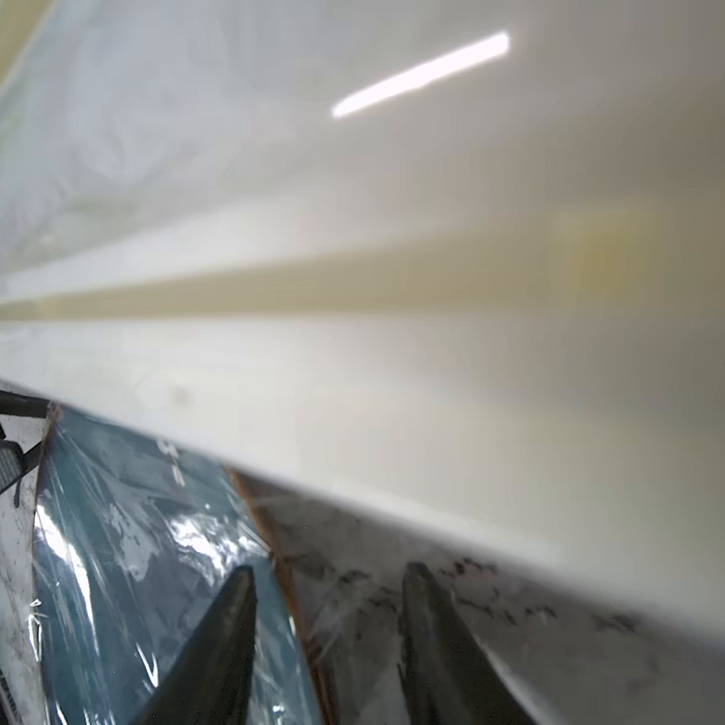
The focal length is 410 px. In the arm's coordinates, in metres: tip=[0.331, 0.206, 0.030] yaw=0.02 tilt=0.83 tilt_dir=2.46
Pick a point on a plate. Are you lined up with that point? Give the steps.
Plate: at (136, 534)
Going straight down, the gripper lands at: (371, 559)
Gap right in the image ≈ -0.101 m
Gap up in the image ≈ -0.013 m, ignoring height (the point only appears above the landing spot because of the viewpoint)
Image right, in the arm's axes = (cos(yaw), sin(yaw)) = (cos(0.02), sin(0.02)) = (1.000, 0.020)
Image up, in the arm's axes = (-sin(yaw), cos(yaw)) = (-0.020, 1.000)
Move = gap right · image right + gap up · image up = -0.101 · (1.000, 0.020) + (-0.013) · (-0.020, 1.000) = (-0.101, -0.015) m
Goal = tip + move = (0.331, 0.206) + (-0.101, -0.015) = (0.230, 0.191) m
Distance to move = √((-0.101)² + (-0.015)²) = 0.102 m
Lined up (within 0.02 m)? 0.102 ≥ 0.02, so no
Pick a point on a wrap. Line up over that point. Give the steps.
Wrap: at (337, 621)
Going straight down, the gripper lands at: (371, 559)
Gap right in the image ≈ -0.012 m
Gap up in the image ≈ -0.021 m
Image right, in the arm's axes = (cos(yaw), sin(yaw)) = (cos(0.02), sin(0.02)) = (1.000, 0.020)
Image up, in the arm's axes = (-sin(yaw), cos(yaw)) = (-0.020, 1.000)
Move = gap right · image right + gap up · image up = -0.012 · (1.000, 0.020) + (-0.021) · (-0.020, 1.000) = (-0.012, -0.021) m
Goal = tip + move = (0.331, 0.206) + (-0.012, -0.021) = (0.319, 0.185) m
Distance to move = √((-0.012)² + (-0.021)²) = 0.024 m
Lined up before the move (within 0.02 m)? 0.024 ≥ 0.02, so no
